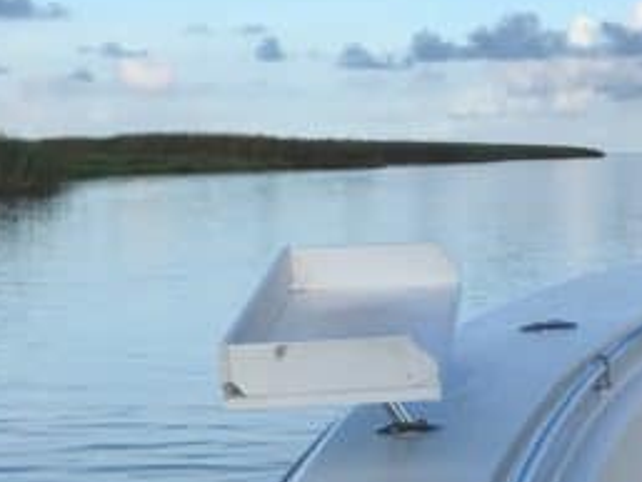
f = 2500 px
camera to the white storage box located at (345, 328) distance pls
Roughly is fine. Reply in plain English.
The white storage box located at (345, 328) is at a depth of 3.9 metres.

